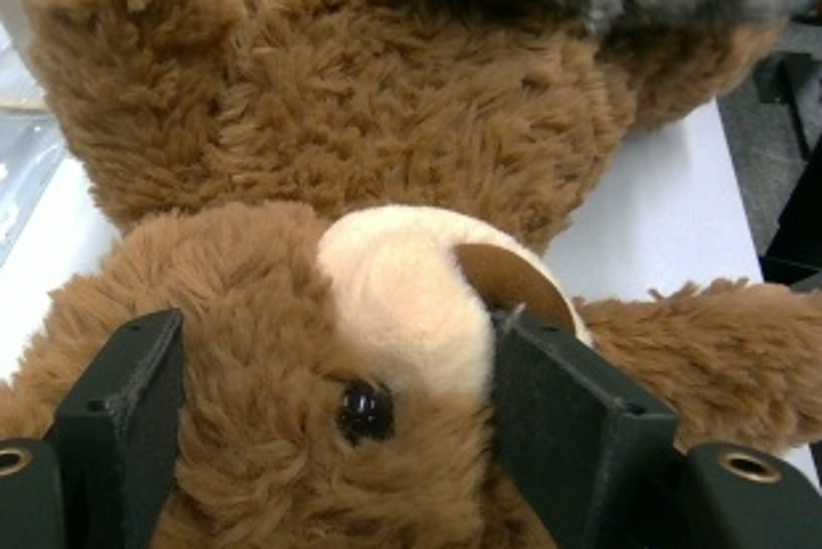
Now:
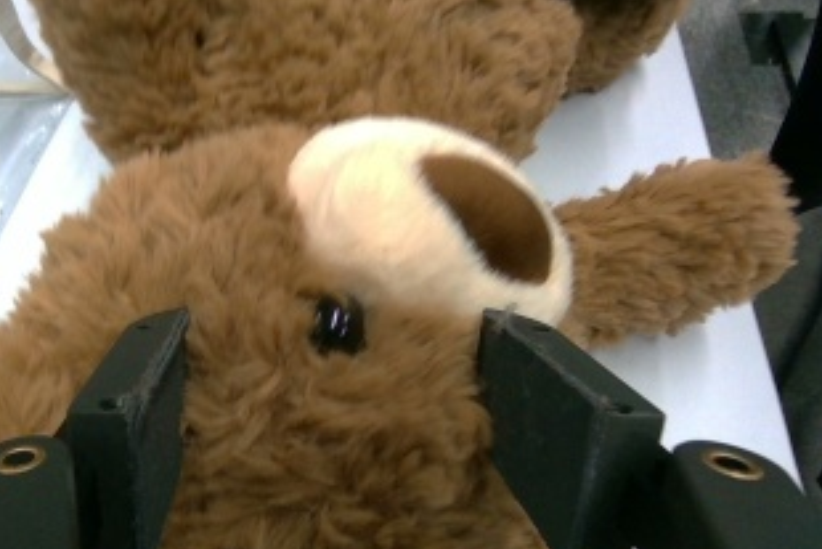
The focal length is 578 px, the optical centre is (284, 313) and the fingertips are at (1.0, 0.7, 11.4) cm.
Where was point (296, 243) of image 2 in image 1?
[327, 324]
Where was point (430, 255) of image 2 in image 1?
[465, 343]
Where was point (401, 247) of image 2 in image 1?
[437, 333]
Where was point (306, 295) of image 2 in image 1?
[335, 378]
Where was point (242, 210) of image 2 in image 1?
[266, 287]
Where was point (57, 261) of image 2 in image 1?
[68, 325]
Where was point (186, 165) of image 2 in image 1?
[209, 232]
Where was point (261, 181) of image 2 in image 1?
[291, 256]
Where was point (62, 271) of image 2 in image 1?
[74, 337]
